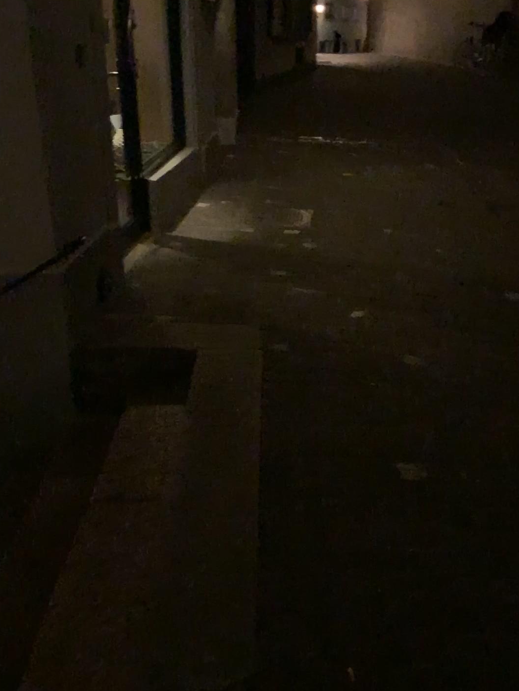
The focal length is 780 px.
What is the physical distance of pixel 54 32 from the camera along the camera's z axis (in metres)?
3.24

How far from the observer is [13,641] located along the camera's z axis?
2309mm

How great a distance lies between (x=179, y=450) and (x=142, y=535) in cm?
47

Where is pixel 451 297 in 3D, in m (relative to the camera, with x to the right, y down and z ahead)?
(1.04, -0.26, 4.19)

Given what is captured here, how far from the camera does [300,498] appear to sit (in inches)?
95.5

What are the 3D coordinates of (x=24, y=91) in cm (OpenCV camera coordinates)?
(-94, -102, 308)

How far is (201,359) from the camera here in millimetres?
3426

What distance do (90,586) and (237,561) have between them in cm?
48

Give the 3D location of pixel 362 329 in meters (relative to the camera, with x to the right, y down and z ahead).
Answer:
(0.50, -0.08, 3.73)

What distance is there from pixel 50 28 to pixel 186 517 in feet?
6.99

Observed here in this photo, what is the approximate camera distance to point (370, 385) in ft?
10.4

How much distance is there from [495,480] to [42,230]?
2.09 m

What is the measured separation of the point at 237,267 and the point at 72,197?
132 centimetres

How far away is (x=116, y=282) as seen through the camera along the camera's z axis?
168 inches

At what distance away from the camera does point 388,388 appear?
3139mm

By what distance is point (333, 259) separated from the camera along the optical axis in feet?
15.8

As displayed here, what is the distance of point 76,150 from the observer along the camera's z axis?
3592 mm
